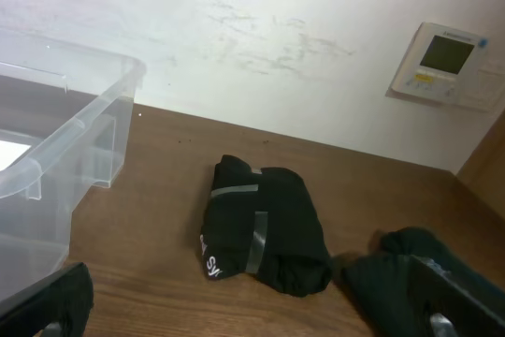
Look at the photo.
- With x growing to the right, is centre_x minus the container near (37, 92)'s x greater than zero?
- yes
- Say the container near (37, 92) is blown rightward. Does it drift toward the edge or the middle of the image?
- the middle
